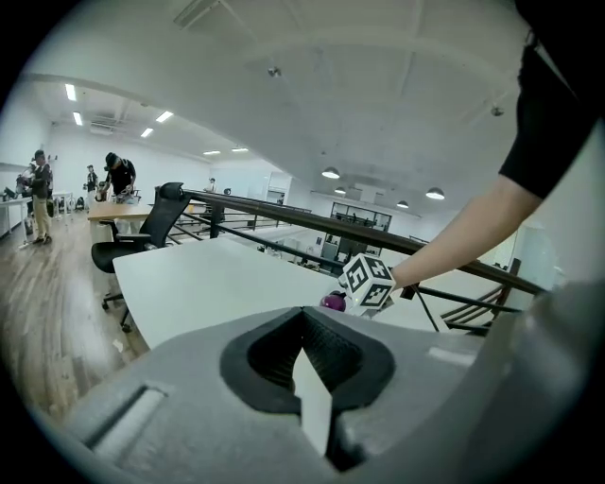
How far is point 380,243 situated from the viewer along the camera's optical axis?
692 millimetres

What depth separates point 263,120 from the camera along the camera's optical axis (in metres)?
2.486

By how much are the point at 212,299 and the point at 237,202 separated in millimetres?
741

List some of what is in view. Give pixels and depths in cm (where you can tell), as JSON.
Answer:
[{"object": "office chair", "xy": [143, 241]}, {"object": "eggplant", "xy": [331, 303], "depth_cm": 29.9}]

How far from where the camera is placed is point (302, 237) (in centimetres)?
855.1

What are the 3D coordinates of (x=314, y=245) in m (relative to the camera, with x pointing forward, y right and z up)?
(8.630, 0.723, -0.322)

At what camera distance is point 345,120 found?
2.791 metres

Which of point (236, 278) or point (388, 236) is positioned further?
point (388, 236)

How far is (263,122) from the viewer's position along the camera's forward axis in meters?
2.515

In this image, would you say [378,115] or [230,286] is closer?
[230,286]

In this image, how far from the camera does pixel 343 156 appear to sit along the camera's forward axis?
4.465 metres

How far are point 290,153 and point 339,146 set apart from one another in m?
1.556

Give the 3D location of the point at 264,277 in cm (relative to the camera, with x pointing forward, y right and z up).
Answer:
(54.1, -15.1, -14.8)

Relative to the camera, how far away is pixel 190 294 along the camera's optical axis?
12.92 inches

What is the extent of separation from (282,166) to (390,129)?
3193 millimetres

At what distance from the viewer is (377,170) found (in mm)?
4721

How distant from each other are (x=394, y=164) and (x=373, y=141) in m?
1.338

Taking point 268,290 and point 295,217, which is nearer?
point 268,290
